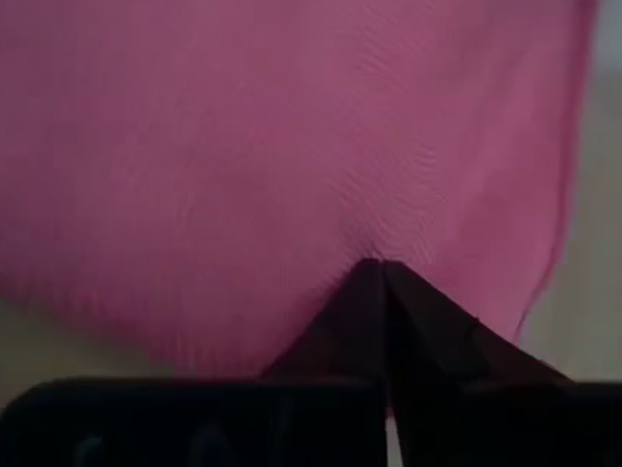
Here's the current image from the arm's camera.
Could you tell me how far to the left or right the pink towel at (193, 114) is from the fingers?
3.7 cm left
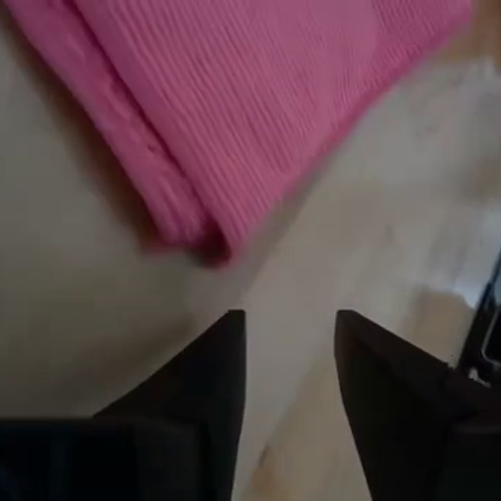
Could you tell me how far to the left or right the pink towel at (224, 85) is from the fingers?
1.7 cm left
